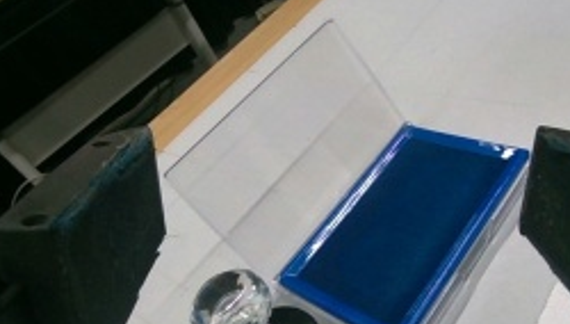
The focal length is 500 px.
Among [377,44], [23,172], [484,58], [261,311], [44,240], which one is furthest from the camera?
[23,172]

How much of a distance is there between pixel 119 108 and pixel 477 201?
1799 millimetres

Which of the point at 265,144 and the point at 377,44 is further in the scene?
the point at 377,44

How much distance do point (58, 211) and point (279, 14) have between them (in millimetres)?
575

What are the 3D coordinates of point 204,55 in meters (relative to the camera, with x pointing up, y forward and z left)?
(0.387, 1.870, 0.294)

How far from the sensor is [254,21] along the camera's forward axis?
2.294m

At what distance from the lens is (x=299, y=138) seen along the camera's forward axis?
11.69 inches

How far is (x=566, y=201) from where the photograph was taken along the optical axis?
8.9 centimetres

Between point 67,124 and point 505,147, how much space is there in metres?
1.639

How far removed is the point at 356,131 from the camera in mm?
320

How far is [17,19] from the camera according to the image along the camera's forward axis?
1513 millimetres

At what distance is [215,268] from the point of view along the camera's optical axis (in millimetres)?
320

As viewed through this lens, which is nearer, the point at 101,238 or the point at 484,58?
the point at 101,238

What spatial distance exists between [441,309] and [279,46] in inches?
13.79

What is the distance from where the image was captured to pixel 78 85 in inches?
66.18

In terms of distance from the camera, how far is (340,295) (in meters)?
0.246

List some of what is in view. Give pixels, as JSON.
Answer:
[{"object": "clear crystal knob", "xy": [233, 311]}]

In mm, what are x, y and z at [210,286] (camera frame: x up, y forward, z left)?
(-53, 209, 31)
